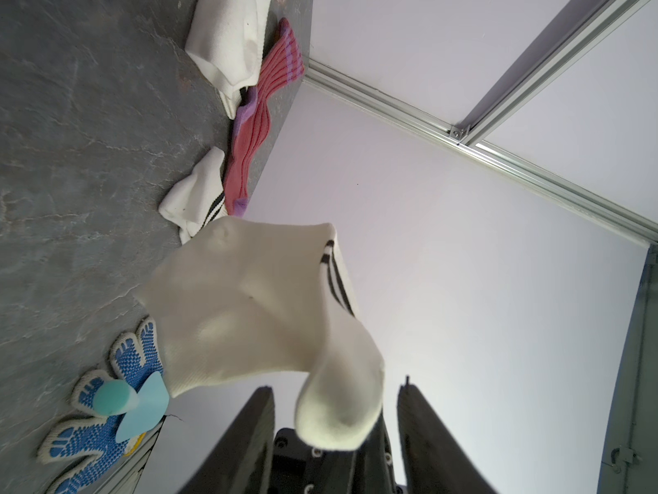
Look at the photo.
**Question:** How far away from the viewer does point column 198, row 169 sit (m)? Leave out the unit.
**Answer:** 0.277

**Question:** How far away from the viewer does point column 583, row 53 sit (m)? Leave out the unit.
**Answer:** 0.373

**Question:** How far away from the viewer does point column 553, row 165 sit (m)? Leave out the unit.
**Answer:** 0.614

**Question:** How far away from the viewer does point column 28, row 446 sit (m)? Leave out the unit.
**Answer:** 0.198

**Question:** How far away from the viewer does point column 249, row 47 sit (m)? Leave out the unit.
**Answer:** 0.233

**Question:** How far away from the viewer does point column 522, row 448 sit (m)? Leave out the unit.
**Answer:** 0.596

